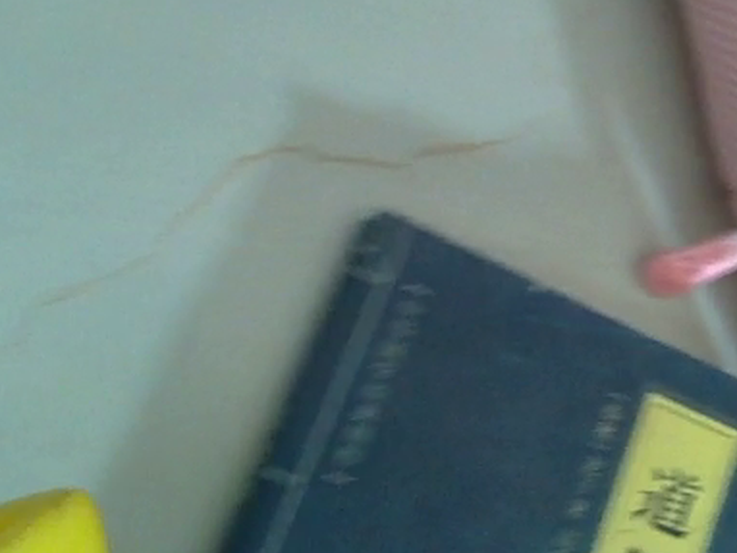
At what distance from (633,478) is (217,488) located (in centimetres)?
10.3

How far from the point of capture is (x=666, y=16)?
0.219 metres

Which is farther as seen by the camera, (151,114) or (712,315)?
(712,315)

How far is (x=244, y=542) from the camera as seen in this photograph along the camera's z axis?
16.9 centimetres

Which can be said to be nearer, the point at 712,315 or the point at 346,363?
the point at 346,363

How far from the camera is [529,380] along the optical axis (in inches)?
7.37

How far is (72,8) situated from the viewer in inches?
6.78

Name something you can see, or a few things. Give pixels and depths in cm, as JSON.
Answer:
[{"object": "navy book", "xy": [444, 538], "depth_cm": 17.9}]

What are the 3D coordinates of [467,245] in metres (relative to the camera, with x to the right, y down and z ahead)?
(0.026, -0.008, 0.196)

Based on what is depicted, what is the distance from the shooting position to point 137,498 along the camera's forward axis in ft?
0.558

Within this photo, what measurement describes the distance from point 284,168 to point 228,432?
0.205 feet

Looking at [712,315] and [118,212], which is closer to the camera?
[118,212]

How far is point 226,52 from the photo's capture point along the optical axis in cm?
18.1

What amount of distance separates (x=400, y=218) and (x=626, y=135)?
0.255 ft

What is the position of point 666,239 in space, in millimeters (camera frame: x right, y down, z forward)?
(87, -11, 214)

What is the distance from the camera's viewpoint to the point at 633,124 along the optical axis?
213 mm

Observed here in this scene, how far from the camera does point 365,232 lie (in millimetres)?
184

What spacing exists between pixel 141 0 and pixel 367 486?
0.403 ft
